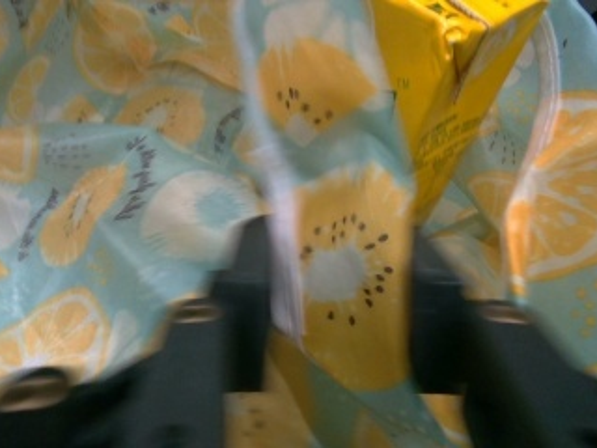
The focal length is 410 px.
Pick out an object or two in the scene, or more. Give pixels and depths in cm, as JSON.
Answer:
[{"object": "printed fabric", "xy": [336, 271], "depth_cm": 8.0}, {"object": "carton", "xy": [443, 64], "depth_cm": 9.4}]

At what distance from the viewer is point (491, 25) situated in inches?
3.69

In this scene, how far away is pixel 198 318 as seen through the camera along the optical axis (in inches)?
2.60

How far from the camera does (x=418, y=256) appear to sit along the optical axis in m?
0.079

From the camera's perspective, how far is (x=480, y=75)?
109 millimetres

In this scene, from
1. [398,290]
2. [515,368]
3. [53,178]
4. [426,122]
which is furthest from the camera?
[53,178]

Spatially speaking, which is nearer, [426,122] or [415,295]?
[415,295]

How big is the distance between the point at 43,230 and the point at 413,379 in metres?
0.150

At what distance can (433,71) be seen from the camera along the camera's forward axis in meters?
0.096

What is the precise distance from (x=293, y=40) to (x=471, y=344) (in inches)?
2.71

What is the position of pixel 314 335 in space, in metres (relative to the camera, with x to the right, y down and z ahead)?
(0.003, 0.022, 0.082)

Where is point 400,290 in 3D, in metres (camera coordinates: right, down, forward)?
(0.019, 0.013, 0.077)

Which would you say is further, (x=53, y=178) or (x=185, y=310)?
(x=53, y=178)

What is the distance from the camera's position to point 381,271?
0.078 meters

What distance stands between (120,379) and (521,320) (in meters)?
0.064

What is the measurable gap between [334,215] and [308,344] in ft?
0.087

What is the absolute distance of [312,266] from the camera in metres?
0.082

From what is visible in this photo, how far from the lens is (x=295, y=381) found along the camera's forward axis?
8.3cm
